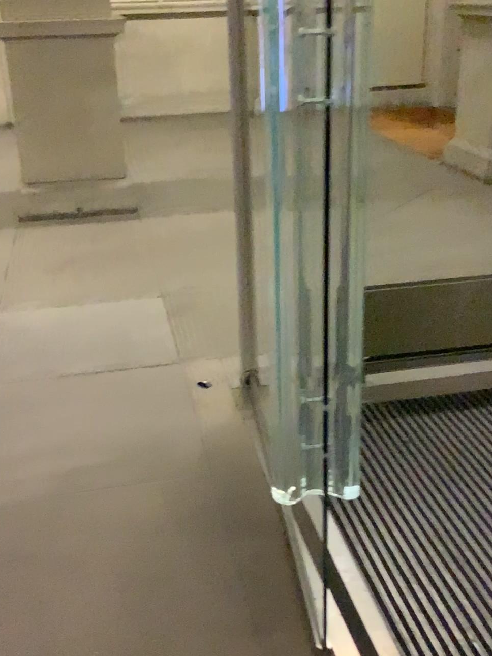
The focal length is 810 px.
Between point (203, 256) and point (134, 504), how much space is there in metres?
2.55

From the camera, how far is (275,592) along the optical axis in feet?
7.13

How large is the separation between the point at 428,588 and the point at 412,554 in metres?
0.14

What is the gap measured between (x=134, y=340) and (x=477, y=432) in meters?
1.65

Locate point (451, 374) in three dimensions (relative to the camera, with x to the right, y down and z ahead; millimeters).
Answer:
(823, 189, 3238)

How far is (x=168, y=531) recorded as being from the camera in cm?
244

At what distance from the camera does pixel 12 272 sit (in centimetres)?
474

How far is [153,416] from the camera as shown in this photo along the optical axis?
3107 millimetres

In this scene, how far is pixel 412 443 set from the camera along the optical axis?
287 centimetres

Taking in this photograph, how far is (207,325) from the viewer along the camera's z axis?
3.95 metres

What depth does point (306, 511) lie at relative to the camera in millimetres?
2452

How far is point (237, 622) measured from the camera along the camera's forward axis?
2.07 metres

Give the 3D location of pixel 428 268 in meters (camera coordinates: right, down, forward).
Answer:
(1.04, -0.34, 4.61)

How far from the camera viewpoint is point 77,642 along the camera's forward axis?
2026 mm

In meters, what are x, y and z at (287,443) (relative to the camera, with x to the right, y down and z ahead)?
(0.10, 0.29, 2.03)
